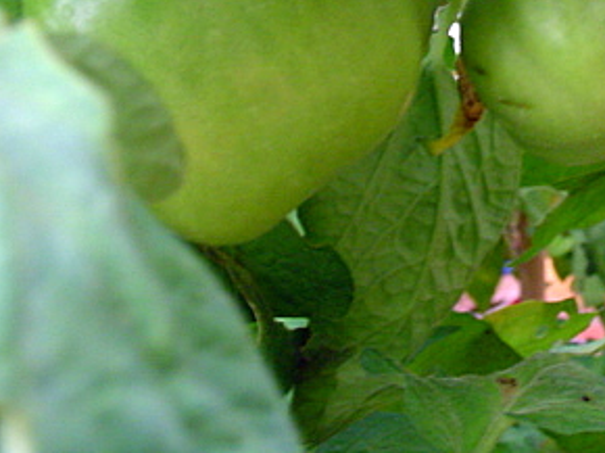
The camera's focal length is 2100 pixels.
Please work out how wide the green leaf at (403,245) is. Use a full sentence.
In reality, the green leaf at (403,245) is 4.2 cm wide.
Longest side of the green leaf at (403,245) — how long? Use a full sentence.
The physical length of the green leaf at (403,245) comes to roughly 8.9 cm.
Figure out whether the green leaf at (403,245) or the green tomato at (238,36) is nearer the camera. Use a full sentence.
Comparing the green tomato at (238,36) with the green leaf at (403,245), the nearer to the camera is the green tomato.
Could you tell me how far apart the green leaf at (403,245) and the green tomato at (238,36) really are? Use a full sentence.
A string stretched from the green leaf at (403,245) to the green tomato at (238,36) would measure 13.3 cm.
